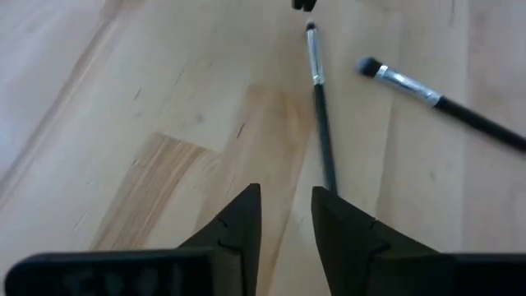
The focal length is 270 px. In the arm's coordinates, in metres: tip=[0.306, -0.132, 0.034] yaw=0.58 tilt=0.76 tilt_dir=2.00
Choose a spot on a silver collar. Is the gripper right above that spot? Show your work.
Silver collar: pixel (427, 94)
Spot straight below the gripper: (279, 207)
Gap right in the image ≈ 0.091 m
Gap up in the image ≈ 0.067 m
Image right, in the arm's axes = (cos(yaw), sin(yaw)) = (cos(0.58), sin(0.58)) = (0.836, 0.548)
Image up, in the arm's axes = (-sin(yaw), cos(yaw)) = (-0.548, 0.836)
Move = gap right × image right + gap up × image up = 0.091 × (0.836, 0.548) + 0.067 × (-0.548, 0.836) = (0.039, 0.106) m
Goal = tip + move = (0.306, -0.132) + (0.039, 0.106) = (0.345, -0.026) m
Length of the move = √(0.039² + 0.106²) = 0.113 m
Lined up (within 0.02 m)? 0.113 ≥ 0.02, so no
